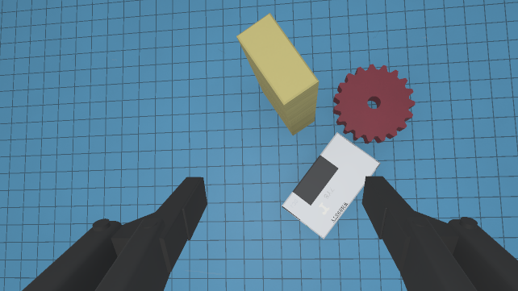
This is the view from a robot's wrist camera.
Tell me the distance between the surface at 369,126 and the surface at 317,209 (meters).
Around 0.062 meters.
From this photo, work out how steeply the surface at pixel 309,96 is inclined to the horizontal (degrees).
Around 90 degrees.
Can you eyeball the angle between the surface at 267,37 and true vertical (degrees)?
Around 90 degrees.
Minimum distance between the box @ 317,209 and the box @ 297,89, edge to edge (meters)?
Around 0.017 meters.
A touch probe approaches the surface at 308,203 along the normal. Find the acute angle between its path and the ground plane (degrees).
Around 90 degrees.
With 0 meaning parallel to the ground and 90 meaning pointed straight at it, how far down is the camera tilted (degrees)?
Around 77 degrees.
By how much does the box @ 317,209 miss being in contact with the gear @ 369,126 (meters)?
Around 0.004 meters.
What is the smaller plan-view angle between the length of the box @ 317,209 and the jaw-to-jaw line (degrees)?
Around 53 degrees.
